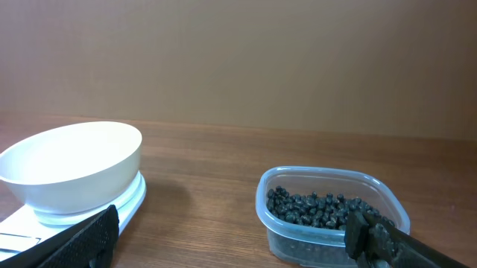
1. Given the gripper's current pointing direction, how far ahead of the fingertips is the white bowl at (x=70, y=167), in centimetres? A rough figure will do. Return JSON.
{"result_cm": 24}
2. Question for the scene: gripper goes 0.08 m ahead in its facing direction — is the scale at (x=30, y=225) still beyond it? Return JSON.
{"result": true}
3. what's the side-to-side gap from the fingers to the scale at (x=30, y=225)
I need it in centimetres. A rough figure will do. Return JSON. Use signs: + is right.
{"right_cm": -26}
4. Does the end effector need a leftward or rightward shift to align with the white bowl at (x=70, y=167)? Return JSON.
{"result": "left"}
